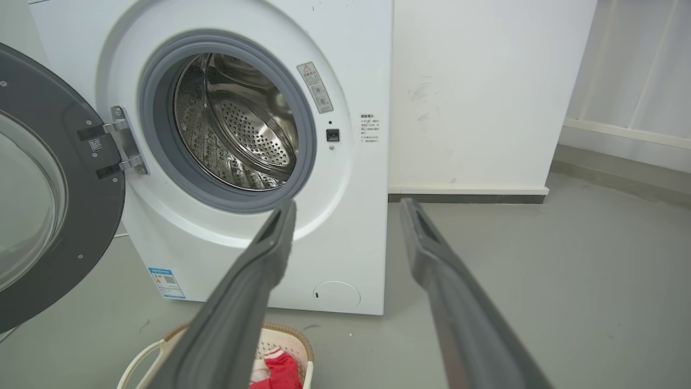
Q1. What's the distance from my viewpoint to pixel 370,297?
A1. 63.6 cm

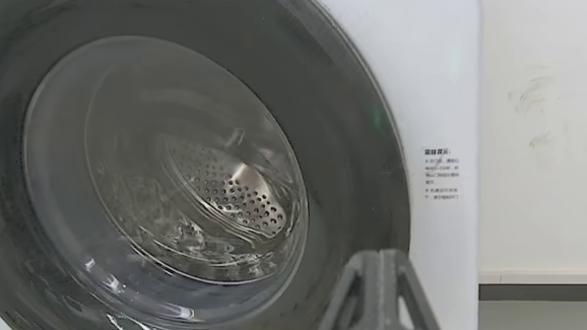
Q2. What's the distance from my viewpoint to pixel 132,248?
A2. 64.8 cm

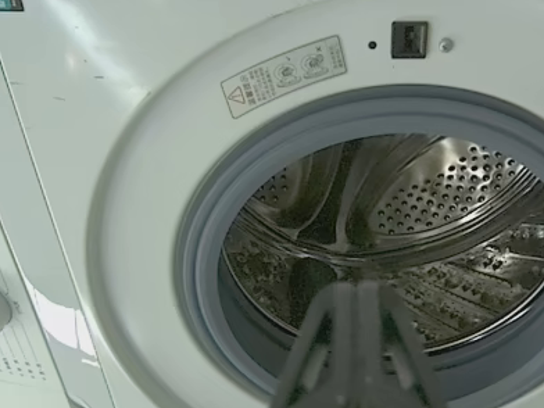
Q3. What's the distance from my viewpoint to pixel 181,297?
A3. 55.3 cm

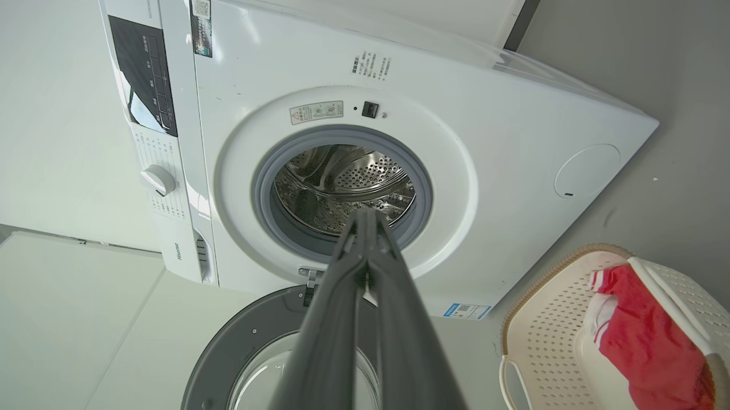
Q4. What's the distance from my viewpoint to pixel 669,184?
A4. 43.0 cm

